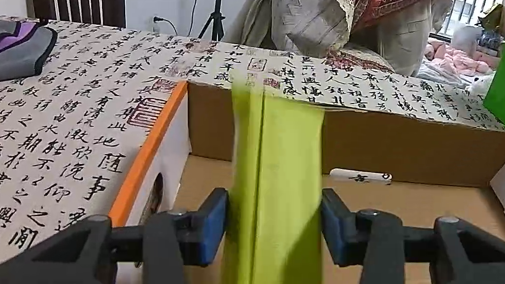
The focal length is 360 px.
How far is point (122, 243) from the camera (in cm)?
9.2
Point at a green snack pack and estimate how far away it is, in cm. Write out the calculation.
Position in the image: (278, 187)
Edge pixels: (231, 188), (320, 193)
Size in pixels = √((320 - 231)² + (193 - 188)²) = 89 px
Physical size ≈ 3.4 cm
Distance = focal length · physical size / size in pixels = 360 · 3.4 / 89 = 13.8 cm
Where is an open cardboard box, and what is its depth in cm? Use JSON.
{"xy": [419, 145], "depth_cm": 30.4}
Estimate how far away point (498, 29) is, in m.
3.067
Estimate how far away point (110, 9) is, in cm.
95.4
